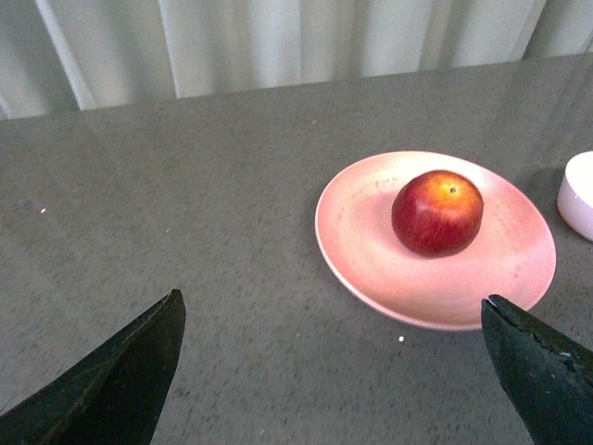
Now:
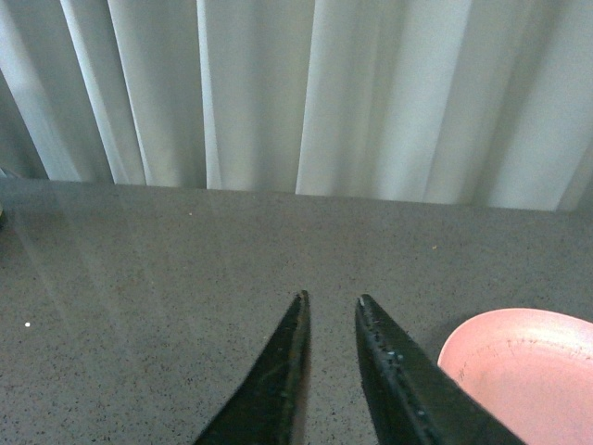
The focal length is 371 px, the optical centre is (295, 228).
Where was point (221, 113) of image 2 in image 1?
[65, 17]
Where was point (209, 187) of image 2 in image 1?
[83, 108]
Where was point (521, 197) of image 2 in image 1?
[387, 63]
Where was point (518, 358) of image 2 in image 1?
[384, 195]
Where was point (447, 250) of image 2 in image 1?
[326, 122]
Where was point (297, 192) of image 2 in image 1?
[178, 95]
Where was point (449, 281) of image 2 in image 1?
[328, 148]
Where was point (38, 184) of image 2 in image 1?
out of view
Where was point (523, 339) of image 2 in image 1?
[387, 179]
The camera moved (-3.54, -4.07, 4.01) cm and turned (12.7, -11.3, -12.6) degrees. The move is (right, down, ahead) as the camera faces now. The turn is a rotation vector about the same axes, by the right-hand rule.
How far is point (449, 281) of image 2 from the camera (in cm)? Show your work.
In image 1: (328, 148)
Lens distortion: small
Without the rotation = (328, 148) rotated by (-12.7, 11.3, 12.6) degrees = (410, 247)
Shift in x = 410 - 449 = -39 px
Pixels from centre = 410 - 295 = 115 px
Depth = (focal length * move right - pixels from centre * move ahead) / shift = (371 * (-3.54) - 115 * 4.01) / (-39) = (-1313.34 - 461.15) / (-39) = -1774.49 / (-39) = 45.5 cm
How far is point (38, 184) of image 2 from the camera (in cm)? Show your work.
In image 1: out of view, so can't triangulate
Estimated depth ≈ 67.6 cm
